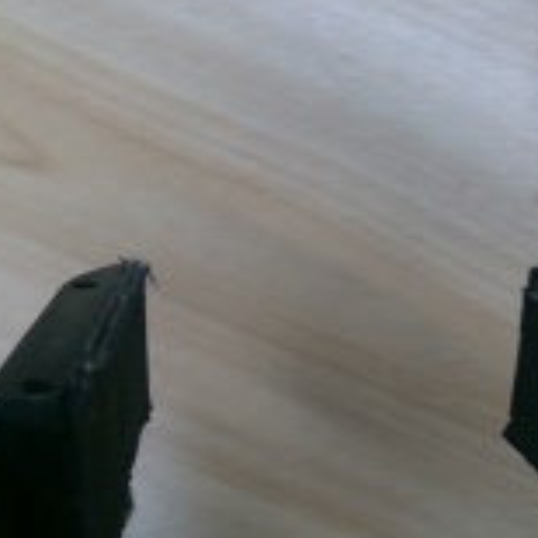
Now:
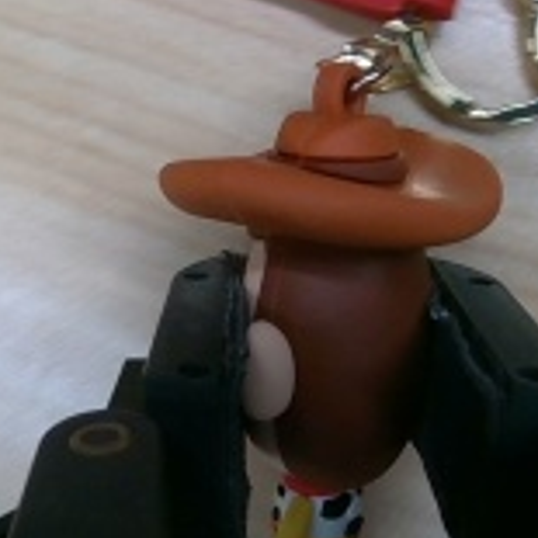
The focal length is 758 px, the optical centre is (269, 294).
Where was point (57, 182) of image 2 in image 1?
out of view
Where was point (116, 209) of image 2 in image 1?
[386, 3]
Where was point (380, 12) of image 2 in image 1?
out of view
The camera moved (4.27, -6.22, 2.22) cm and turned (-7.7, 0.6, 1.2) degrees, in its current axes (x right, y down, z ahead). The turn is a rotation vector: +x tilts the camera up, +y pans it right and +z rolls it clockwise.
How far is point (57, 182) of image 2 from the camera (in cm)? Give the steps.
Same point in image 1: out of view, so can't triangulate
Depth by eye ≈ 11.3 cm
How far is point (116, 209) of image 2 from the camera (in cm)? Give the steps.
Same point in image 1: (386, 3)
Lens distortion: small
Corrected for the turn = (386, 3) rotated by (7.7, -0.6, -1.2) degrees = (378, -123)
Shift in y = -123 - 209 = -332 px
Pixels from centre = -123 - 294 = -417 px
Depth = (focal length × move down - pixels from centre × move ahead) / shift = (758 × (-6.22) - (-417) × 2.22) / (-332) = (-4714.76 - (-925.74)) / (-332) = -3789.02 / (-332) = 11.4 cm
